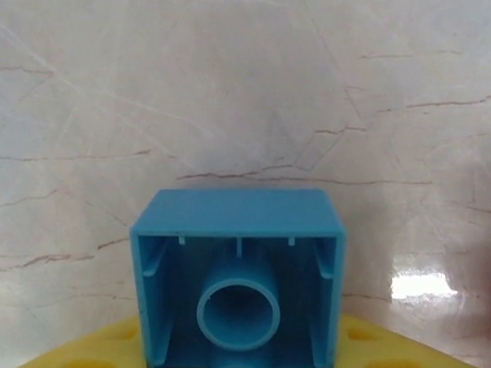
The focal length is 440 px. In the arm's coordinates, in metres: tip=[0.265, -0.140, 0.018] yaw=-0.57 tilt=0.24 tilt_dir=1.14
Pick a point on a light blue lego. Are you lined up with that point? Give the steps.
Light blue lego: pixel (238, 268)
Spot straight below the gripper: (242, 340)
Offset right in the image ≈ 0.000 m
Offset up in the image ≈ 0.025 m
Image right, in the arm's axes = (cos(yaw), sin(yaw)) = (cos(-0.57), sin(-0.57)) = (0.842, -0.540)
Image up, in the arm's axes = (-sin(yaw), cos(yaw)) = (0.540, 0.842)
Move = offset right × image right + offset up × image up = 0.000 × (0.842, -0.540) + 0.025 × (0.540, 0.842) = (0.014, 0.021) m
New position = tip + move = (0.265, -0.140) + (0.014, 0.021) = (0.279, -0.119) m
Length of the move = √(0.014² + 0.021²) = 0.025 m
Lined up (within 0.02 m)? 0.025 ≥ 0.02, so no
